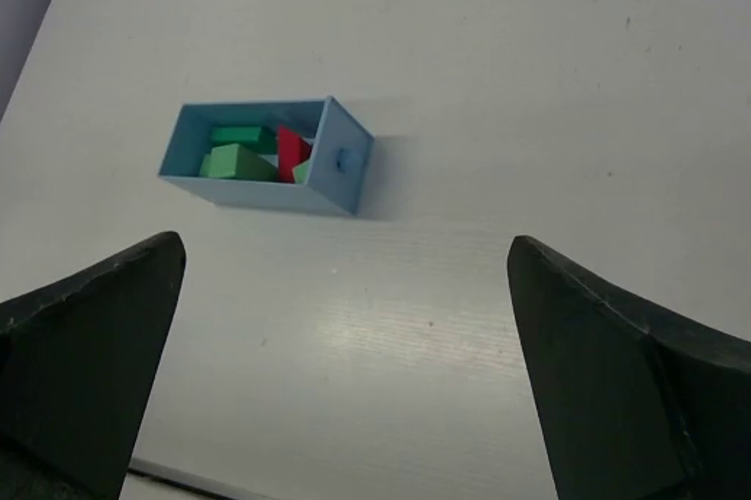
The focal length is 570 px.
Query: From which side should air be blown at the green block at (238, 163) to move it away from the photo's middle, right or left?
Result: right
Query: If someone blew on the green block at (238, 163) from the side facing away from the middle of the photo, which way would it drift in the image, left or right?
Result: right
